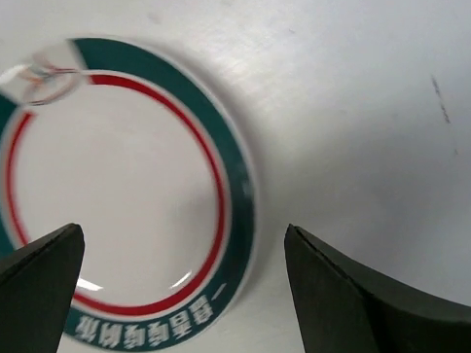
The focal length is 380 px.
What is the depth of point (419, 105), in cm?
20.1
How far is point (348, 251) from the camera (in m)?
0.229
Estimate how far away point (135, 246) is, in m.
0.247
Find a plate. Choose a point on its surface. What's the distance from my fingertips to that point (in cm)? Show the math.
Where the fingertips would meet: pixel (183, 233), depth ≈ 14.9 cm
Plate: pixel (96, 134), depth ≈ 23.5 cm
Ahead = object depth − fingertip depth = 23.5 − 14.9 = 8.6 cm
Right of the fingertips ≈ -5.7 cm
Down from the fingertips ≈ -5.2 cm
Total distance = √(ahead² + right² + down²) = √(8.6² + (-5.7)² + (-5.2)²) = 11.6 cm
